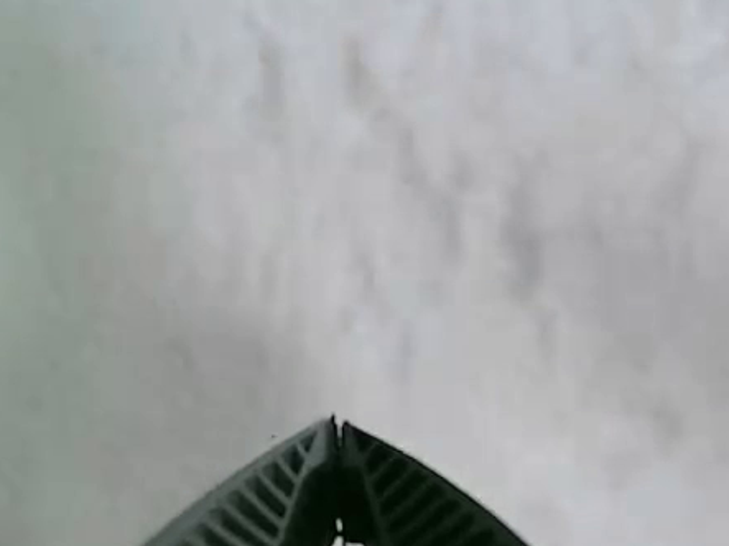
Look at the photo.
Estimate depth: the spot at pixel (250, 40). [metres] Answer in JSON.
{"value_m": 0.183}
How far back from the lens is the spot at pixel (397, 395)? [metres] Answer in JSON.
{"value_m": 0.167}
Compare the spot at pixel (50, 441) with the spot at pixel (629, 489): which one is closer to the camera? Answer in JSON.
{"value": "spot at pixel (629, 489)"}
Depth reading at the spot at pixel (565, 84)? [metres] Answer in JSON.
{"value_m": 0.166}
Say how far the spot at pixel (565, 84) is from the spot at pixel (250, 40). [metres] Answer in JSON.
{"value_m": 0.075}
